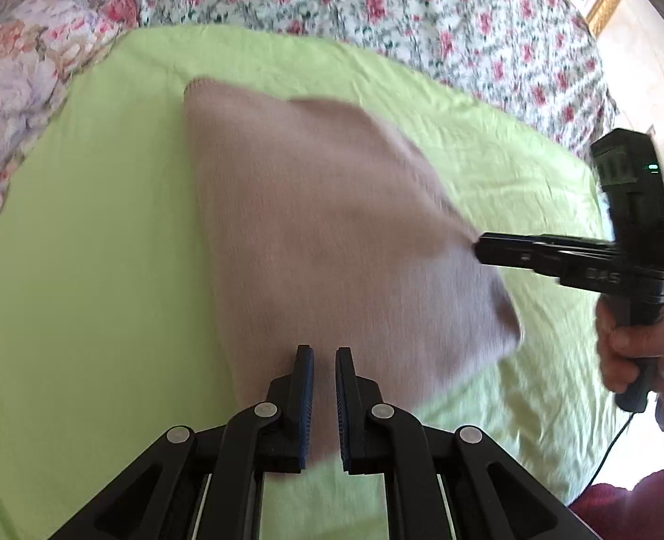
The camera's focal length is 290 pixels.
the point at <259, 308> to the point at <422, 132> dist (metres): 0.366
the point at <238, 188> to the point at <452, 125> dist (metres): 0.417
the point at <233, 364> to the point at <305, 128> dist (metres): 0.195
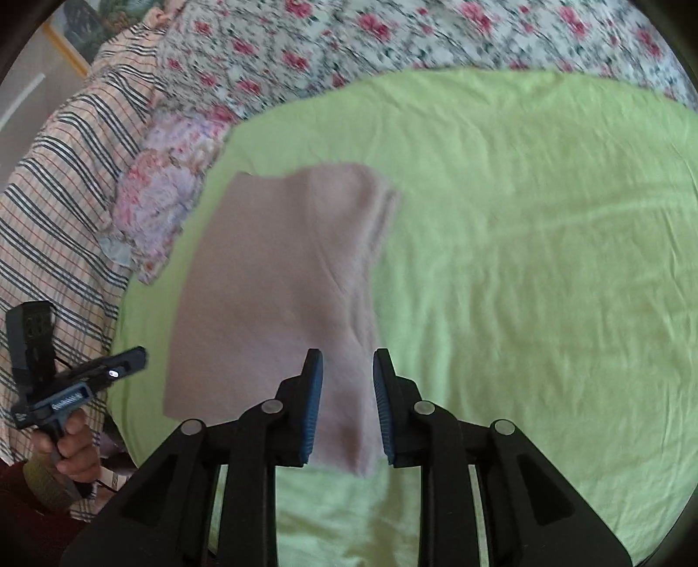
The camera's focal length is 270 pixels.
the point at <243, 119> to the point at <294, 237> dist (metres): 0.477
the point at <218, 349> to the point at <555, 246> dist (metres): 0.307
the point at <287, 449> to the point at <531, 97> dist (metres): 0.399
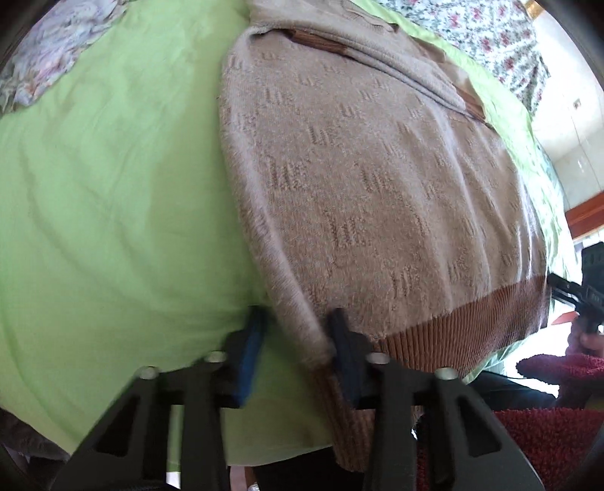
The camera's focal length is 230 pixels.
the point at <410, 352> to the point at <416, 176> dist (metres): 0.121
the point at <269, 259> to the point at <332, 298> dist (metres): 0.035
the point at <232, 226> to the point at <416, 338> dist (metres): 0.118
